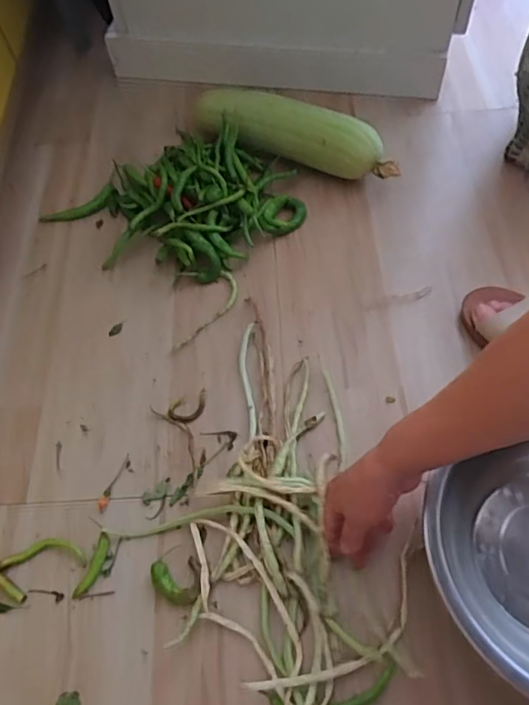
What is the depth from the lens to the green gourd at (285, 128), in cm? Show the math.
Edges: (196, 103), (397, 166)
Physical size across the line of sight ≈ 31.6 cm
Apparent size = sqrt((397 - 196)^2 + (166 - 103)^2) = 211 px
Focal length ≈ 540 px
Depth = focal length * physical size / apparent size = 540 * 31.6 / 211 = 80.9 cm
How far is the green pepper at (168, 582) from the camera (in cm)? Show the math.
Edges: (190, 557), (189, 605)
Physical size across the line of sight ≈ 4.9 cm
Apparent size = sqrt((190 - 189)^2 + (605 - 557)^2) = 48 px
Depth = focal length * physical size / apparent size = 540 * 4.9 / 48 = 55.1 cm
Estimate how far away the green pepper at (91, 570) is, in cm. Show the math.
Edges: (108, 534), (78, 599)
Physical size across the line of sight ≈ 7.3 cm
Apparent size = sqrt((108 - 78)^2 + (599 - 534)^2) = 72 px
Depth = focal length * physical size / apparent size = 540 * 7.3 / 72 = 54.8 cm
